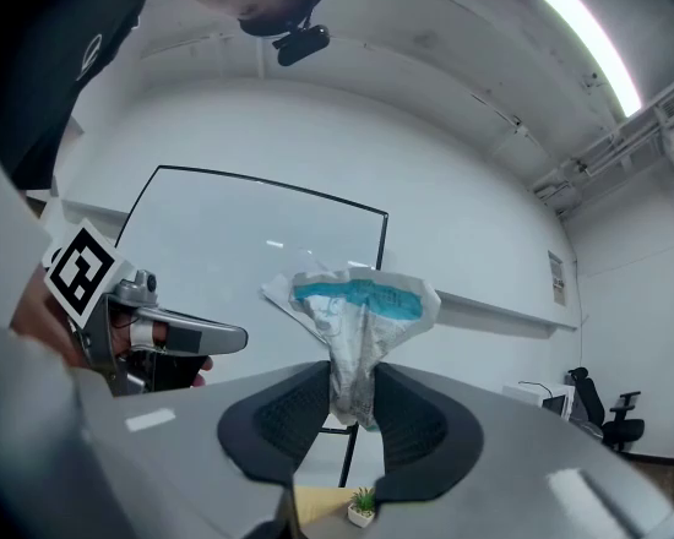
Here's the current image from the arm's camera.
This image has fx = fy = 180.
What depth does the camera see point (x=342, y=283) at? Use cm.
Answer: 10.7 centimeters from the camera.
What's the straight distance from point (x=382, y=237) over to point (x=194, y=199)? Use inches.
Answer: About 32.4 inches, straight-line.
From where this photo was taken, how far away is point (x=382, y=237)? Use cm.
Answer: 74.9 centimeters from the camera.
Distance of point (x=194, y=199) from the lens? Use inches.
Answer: About 26.7 inches.
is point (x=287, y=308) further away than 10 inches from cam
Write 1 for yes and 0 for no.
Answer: 1
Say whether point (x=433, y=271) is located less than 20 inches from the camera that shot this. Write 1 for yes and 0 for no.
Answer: 0
